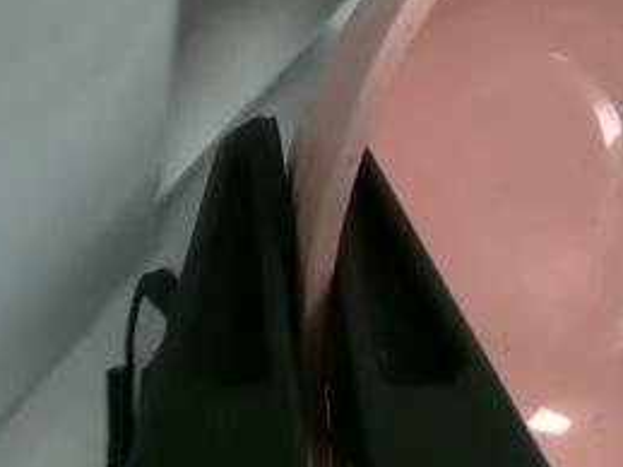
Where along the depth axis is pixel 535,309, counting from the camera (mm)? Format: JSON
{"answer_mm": 174}
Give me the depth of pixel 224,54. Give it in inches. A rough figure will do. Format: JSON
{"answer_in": 27}
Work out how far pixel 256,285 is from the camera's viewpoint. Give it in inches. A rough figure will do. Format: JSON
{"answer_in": 4}
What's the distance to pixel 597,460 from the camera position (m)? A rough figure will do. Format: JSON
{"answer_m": 0.17}
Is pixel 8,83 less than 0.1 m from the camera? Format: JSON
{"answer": false}
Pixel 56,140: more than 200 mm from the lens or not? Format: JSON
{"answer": true}
